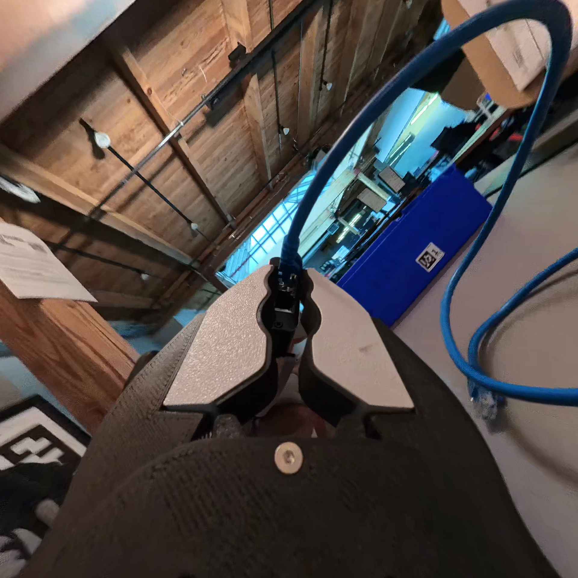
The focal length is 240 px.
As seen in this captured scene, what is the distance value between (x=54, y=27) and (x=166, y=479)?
190.9cm

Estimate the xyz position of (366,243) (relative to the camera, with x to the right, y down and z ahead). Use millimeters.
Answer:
(1213, -706, 3779)

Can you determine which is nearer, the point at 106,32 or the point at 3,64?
the point at 3,64

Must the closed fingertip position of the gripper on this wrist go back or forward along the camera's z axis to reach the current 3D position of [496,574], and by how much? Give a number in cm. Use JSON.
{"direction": "back", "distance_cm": 10.8}

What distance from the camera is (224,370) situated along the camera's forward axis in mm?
72

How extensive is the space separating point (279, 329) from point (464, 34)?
0.419ft

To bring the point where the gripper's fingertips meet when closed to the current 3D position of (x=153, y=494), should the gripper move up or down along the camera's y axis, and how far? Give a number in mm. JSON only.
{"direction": "down", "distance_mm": 46}

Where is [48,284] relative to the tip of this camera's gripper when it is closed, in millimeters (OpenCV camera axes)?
(-825, -7, 688)

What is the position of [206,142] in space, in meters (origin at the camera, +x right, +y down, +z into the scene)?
(-1.201, -2.144, 3.549)

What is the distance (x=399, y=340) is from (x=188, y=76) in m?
3.685

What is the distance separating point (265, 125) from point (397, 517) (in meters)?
5.222

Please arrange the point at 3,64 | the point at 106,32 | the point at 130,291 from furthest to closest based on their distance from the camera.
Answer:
the point at 130,291 → the point at 106,32 → the point at 3,64

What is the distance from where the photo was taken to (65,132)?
7.118ft

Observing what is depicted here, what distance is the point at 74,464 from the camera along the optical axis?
56.7cm

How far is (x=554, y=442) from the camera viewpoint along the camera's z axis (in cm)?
11.5

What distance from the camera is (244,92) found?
132.32 inches

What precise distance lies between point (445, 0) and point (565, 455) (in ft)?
1.822

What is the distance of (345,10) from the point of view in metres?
3.886

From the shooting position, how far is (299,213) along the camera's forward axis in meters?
0.110

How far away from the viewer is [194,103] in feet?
9.654

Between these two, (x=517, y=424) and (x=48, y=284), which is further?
(x=48, y=284)

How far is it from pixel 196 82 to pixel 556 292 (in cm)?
374.6

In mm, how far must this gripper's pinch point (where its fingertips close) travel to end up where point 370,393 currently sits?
89

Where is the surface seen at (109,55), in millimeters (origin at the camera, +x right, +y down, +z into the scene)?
(-1510, -1957, 2035)

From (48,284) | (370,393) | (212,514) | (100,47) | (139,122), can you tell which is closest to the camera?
(212,514)

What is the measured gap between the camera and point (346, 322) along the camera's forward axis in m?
0.091

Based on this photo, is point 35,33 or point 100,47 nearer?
point 35,33
